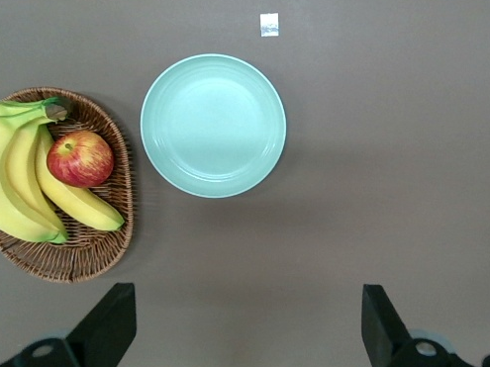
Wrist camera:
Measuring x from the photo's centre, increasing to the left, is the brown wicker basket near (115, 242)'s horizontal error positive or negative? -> Positive.
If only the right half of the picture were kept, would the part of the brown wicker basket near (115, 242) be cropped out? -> Yes.
